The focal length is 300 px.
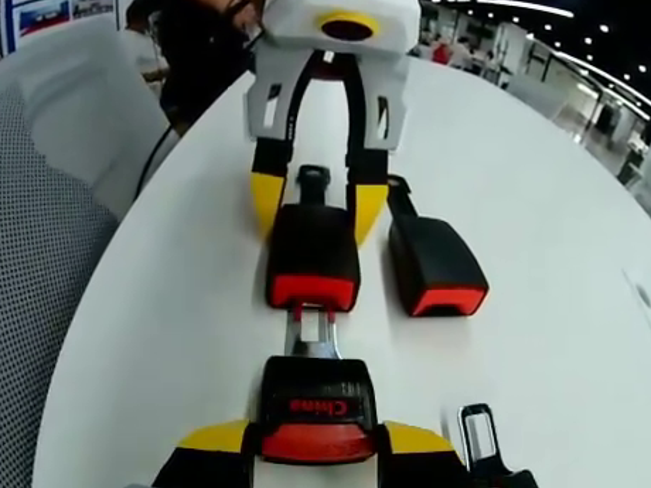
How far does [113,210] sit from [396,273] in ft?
1.01

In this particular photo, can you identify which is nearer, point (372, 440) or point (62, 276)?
point (372, 440)

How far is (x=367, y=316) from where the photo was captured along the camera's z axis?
0.17 meters

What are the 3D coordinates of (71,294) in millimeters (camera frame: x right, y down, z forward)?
(-220, 37, 190)

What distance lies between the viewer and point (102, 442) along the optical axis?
95 mm

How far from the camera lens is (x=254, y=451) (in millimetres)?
85

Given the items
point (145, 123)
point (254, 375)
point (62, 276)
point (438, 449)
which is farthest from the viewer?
point (145, 123)

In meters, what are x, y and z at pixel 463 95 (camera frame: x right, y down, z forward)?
(0.397, -0.436, 0.726)

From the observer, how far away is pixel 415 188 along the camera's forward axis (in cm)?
28.4

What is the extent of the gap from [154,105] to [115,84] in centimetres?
6.1

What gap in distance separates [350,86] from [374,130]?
3.4cm

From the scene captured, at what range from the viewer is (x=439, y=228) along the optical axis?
0.20 meters

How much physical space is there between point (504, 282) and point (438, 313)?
0.275 feet

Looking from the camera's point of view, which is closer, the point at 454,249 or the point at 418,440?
the point at 418,440

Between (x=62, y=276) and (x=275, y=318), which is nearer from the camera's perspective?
(x=275, y=318)

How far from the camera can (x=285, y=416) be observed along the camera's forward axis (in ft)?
0.32

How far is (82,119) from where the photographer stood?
0.22 m

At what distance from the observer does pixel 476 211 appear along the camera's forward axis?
273 millimetres

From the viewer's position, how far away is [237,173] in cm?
26.8

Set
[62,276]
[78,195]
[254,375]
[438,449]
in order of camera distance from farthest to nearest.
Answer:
[78,195]
[62,276]
[254,375]
[438,449]

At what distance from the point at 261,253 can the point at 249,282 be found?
25 mm

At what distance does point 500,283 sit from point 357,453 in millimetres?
175

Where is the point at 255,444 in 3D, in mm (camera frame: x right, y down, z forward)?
(-25, 72, 89)
